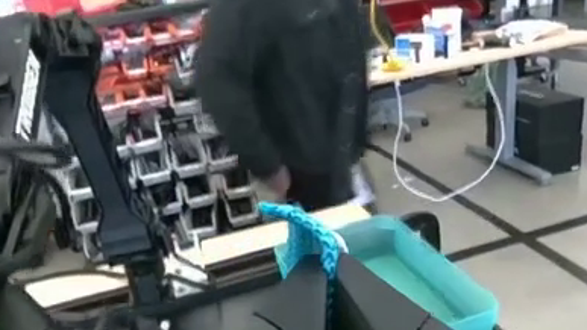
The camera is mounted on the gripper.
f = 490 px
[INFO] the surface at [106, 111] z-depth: 2054 mm
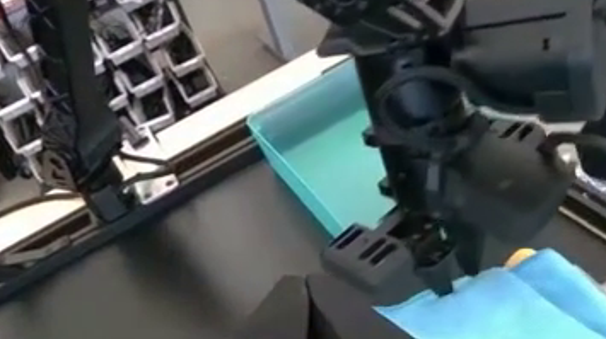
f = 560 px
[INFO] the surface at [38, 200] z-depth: 736 mm
